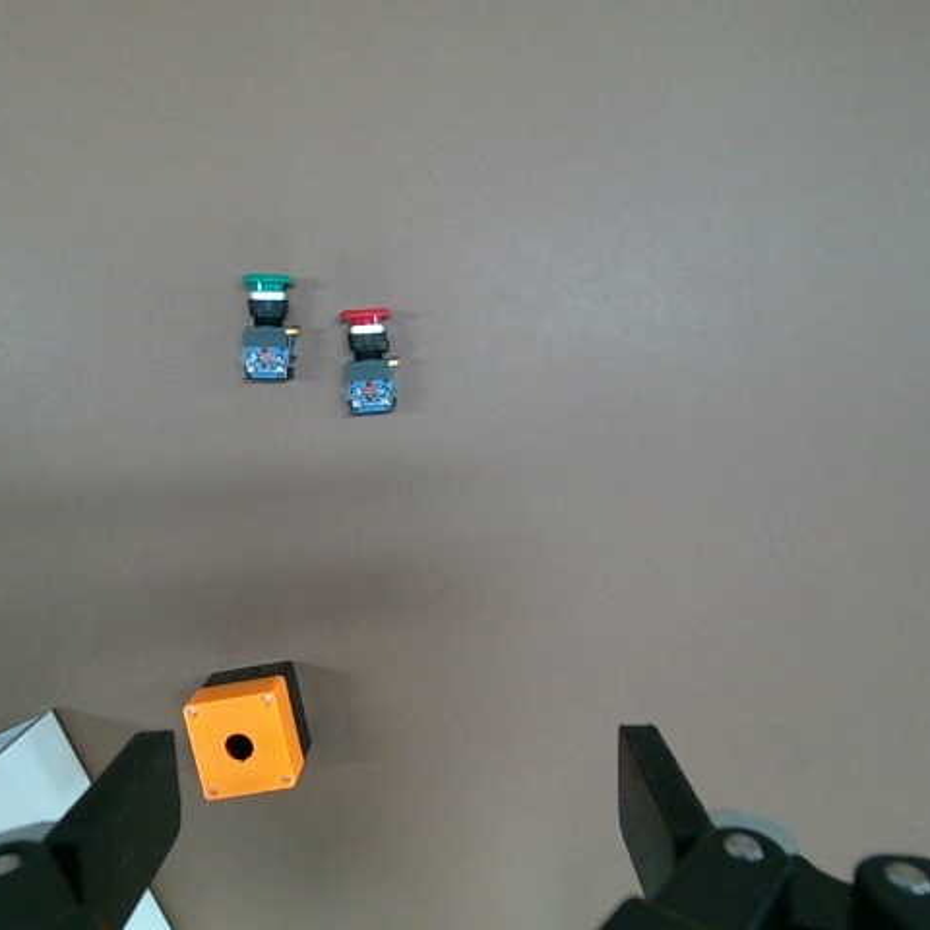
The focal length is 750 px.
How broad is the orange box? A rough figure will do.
9 cm or so.

